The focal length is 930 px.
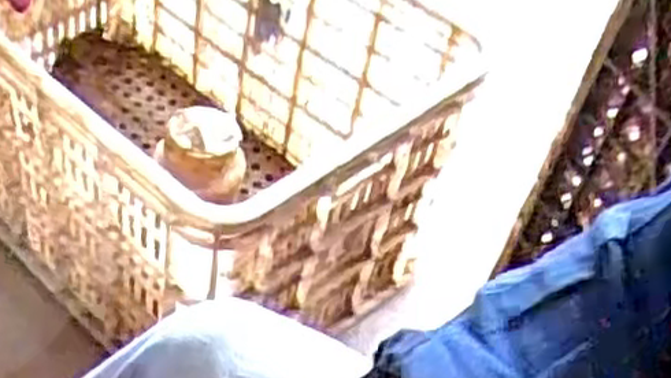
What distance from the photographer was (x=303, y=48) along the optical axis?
3.393 feet

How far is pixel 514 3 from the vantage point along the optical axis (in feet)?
2.35

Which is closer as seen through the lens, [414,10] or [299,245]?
[299,245]

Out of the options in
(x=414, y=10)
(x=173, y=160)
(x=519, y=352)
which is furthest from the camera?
(x=414, y=10)

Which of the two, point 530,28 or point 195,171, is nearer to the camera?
point 530,28

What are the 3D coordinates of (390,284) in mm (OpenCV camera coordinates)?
(57, 102, 1017)

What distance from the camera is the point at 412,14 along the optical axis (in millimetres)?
929

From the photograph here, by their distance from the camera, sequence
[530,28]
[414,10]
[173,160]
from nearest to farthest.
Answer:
[530,28], [173,160], [414,10]

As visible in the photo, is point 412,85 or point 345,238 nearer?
point 345,238

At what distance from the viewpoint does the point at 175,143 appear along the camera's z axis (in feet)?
2.71

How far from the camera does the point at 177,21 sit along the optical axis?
1.15 m

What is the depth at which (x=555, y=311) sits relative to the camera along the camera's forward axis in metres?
0.36

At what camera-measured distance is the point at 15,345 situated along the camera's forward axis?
92.8 centimetres

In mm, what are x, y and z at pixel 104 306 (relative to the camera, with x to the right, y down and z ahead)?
(-223, 114, 879)

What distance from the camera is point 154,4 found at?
115.6 centimetres

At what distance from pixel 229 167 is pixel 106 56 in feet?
1.36

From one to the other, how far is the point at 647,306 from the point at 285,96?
0.80 metres

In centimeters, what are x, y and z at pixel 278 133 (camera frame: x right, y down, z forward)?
(-7.0, -6.7, 113.1)

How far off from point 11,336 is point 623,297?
2.411ft

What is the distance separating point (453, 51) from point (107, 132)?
0.35 m

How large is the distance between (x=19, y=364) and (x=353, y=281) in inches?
13.99

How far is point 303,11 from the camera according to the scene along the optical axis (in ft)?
3.37

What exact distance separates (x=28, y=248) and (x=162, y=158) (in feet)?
0.76
